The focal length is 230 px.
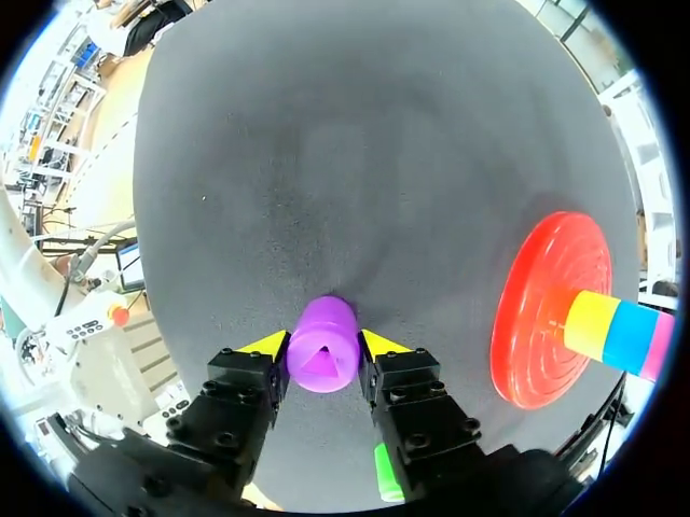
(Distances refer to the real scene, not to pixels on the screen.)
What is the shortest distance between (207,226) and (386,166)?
124 millimetres

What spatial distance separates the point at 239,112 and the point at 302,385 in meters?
0.176

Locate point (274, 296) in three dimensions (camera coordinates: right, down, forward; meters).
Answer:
(-0.035, 0.028, 0.136)

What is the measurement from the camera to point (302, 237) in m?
0.133

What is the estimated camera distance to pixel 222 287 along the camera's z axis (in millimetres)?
140

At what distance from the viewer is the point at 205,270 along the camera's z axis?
141 mm

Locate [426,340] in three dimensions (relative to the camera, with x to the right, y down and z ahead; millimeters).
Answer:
(58, 56, 125)

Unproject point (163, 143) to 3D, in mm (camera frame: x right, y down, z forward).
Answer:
(-151, -97, 146)

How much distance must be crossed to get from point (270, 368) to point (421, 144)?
0.471ft

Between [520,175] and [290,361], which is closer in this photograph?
[290,361]

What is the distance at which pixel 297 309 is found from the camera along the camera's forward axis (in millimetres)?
134

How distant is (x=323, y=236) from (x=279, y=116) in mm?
89

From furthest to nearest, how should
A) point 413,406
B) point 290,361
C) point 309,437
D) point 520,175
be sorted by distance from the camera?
point 309,437 > point 520,175 > point 290,361 > point 413,406

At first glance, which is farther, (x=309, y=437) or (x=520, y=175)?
(x=309, y=437)

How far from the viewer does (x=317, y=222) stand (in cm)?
13.2

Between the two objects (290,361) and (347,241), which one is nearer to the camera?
(290,361)

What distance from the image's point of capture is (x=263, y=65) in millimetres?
134

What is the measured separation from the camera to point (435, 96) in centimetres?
12.1

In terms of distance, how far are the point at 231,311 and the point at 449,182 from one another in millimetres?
163

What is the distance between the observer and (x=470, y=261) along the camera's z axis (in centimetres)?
12.1

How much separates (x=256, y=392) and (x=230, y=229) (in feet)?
0.340

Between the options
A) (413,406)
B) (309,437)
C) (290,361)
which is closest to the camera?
(413,406)

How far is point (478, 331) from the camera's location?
121 mm
